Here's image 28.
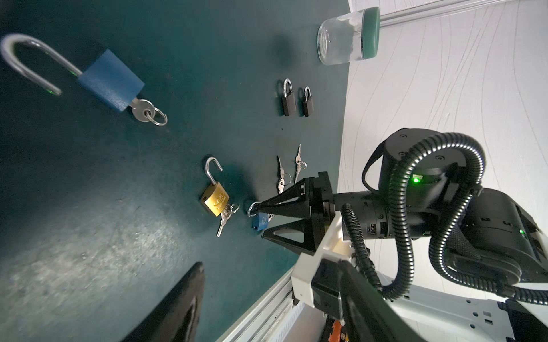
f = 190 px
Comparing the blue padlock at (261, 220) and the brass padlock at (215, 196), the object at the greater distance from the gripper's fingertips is the blue padlock.
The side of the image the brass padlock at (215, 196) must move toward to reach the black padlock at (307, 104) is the right.
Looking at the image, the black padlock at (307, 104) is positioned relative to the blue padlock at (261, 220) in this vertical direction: up.
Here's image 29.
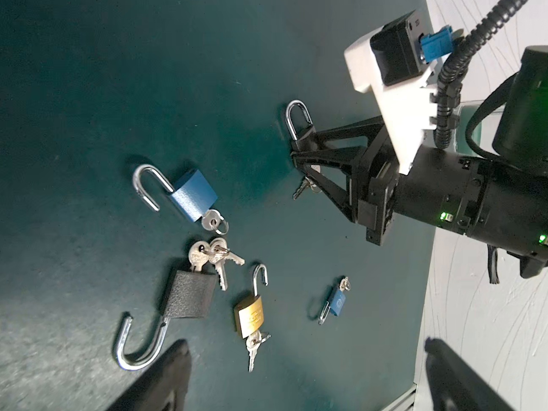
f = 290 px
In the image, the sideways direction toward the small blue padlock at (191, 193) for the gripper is left.
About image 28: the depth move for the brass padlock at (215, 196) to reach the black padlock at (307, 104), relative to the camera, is farther
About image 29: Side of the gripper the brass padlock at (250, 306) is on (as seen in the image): left
